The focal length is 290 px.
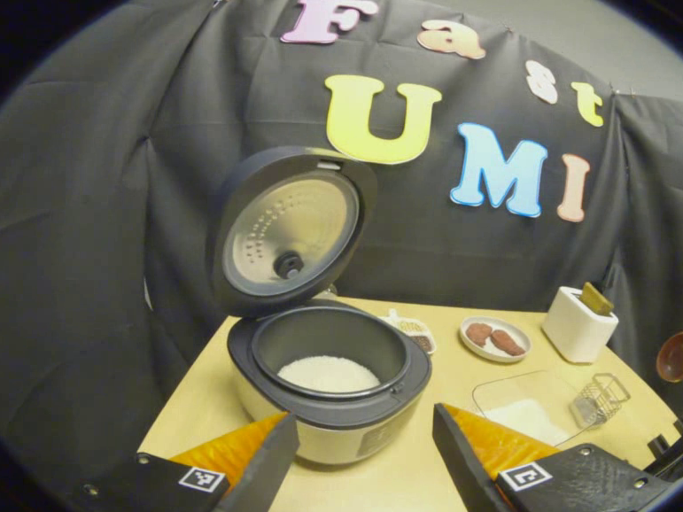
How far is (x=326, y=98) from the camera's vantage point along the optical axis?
72.5 centimetres

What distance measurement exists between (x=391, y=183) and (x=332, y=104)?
32.8 cm

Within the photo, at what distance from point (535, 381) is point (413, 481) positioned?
16.67 inches

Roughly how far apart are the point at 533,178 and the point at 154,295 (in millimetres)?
1387

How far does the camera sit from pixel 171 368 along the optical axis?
857 millimetres

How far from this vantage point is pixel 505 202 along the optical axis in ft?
2.649

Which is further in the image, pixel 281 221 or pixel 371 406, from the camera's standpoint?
pixel 281 221

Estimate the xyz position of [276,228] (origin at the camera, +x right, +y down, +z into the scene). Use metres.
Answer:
(-0.084, -0.040, 0.358)

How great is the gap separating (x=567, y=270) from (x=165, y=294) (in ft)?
4.937

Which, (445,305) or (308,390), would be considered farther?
(445,305)

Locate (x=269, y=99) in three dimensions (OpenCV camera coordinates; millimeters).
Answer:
(-227, -544, 721)

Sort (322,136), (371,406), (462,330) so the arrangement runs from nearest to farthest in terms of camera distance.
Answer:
(371,406), (462,330), (322,136)

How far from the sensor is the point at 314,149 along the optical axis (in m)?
0.306

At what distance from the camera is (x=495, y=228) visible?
32.76 inches

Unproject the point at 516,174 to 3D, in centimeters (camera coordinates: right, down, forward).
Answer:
(56.4, -32.5, 77.2)

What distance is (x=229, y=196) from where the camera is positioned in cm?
25.6

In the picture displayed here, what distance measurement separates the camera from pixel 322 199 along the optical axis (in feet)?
1.233

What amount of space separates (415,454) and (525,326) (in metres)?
0.671

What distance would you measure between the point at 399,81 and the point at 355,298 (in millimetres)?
797

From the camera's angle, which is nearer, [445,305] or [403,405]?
[403,405]

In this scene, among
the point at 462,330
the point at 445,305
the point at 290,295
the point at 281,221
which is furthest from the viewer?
the point at 445,305

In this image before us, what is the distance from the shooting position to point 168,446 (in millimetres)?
270

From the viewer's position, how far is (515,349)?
59.5 cm
